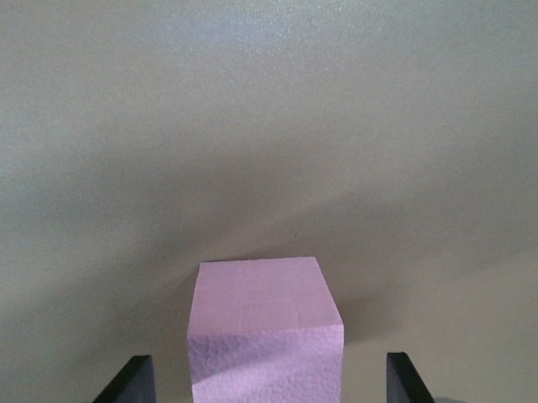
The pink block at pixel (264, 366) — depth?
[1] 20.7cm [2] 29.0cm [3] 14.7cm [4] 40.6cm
3
